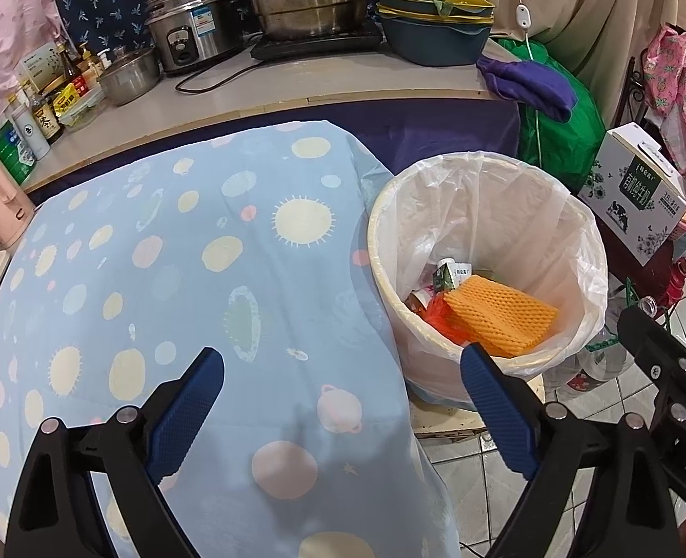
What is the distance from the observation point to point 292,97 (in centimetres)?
43.2

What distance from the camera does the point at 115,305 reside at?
28.5 centimetres

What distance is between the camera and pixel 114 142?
462 millimetres

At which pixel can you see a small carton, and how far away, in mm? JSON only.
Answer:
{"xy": [447, 276], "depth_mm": 416}

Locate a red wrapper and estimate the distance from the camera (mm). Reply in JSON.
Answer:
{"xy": [437, 312], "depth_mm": 373}

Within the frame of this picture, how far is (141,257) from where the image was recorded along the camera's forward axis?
31.8 cm

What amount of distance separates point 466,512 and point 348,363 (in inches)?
32.78

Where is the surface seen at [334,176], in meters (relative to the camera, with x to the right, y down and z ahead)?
(-0.010, -0.123, 0.365)

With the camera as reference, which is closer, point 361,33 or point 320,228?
point 320,228

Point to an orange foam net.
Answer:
[503,317]

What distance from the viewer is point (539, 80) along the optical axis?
37.1 cm

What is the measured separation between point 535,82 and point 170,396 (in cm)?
58.4

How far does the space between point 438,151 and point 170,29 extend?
2.343 ft

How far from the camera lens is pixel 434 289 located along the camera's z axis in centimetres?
44.7

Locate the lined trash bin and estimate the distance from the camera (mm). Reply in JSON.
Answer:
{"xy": [488, 171], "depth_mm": 326}

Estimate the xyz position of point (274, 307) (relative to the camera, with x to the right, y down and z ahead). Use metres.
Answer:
(-0.060, 0.026, 0.274)

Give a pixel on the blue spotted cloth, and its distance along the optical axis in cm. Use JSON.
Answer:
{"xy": [175, 273], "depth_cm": 30.1}

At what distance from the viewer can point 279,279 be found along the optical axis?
28.9cm

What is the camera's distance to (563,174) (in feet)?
1.98

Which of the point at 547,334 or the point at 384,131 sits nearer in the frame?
the point at 547,334

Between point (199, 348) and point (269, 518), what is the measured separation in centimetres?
15.6

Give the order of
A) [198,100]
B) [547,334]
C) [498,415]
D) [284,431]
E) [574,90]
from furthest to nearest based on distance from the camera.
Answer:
1. [574,90]
2. [198,100]
3. [547,334]
4. [284,431]
5. [498,415]
